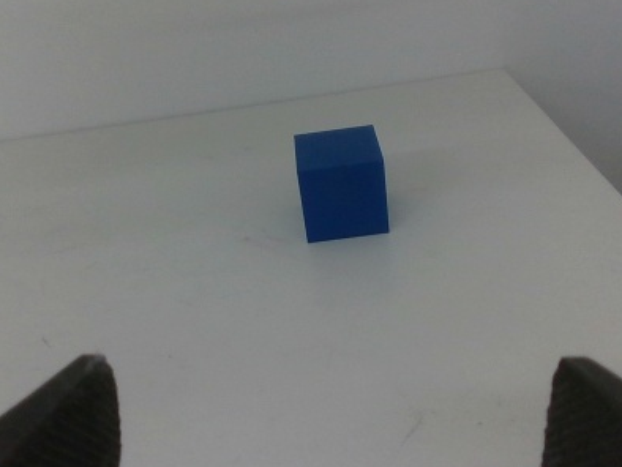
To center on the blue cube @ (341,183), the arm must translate right.
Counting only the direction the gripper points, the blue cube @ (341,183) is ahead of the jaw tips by 29.4cm.
